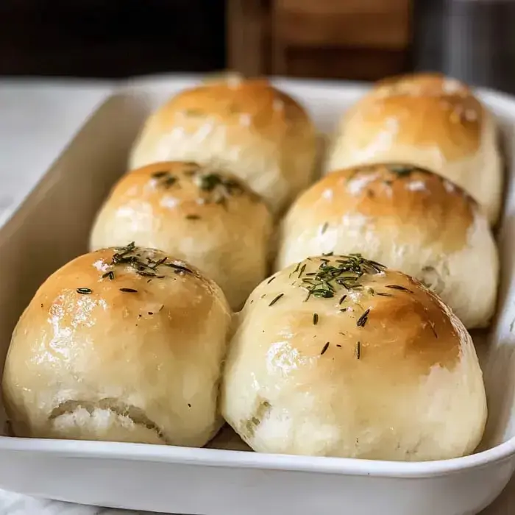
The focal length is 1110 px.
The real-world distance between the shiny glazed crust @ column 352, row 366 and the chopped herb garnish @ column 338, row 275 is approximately 3.9 centimetres.
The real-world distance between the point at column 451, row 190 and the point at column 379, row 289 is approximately 9.0 centimetres.
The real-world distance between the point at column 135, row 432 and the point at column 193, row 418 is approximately 1.8 centimetres.
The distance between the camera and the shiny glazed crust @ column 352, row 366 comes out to 31.0 centimetres.
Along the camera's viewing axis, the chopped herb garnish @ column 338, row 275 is 34.0 centimetres out.
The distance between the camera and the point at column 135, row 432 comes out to 32.0 centimetres.
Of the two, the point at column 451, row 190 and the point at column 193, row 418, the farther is the point at column 451, row 190.
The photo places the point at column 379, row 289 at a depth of 33.1 centimetres.
